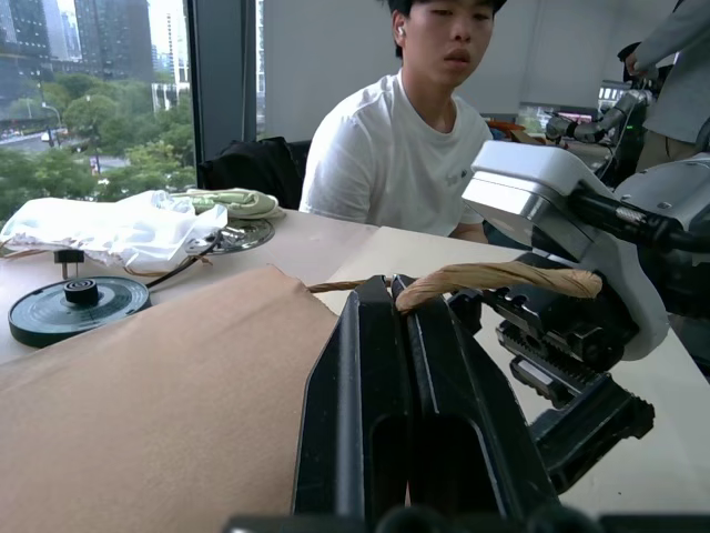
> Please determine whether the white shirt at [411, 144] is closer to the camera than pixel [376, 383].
No.
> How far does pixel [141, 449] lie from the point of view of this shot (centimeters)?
13.1
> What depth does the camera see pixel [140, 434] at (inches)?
5.3
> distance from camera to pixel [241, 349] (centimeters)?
15.7
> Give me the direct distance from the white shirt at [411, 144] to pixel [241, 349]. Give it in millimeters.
750
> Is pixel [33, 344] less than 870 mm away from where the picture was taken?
Yes.
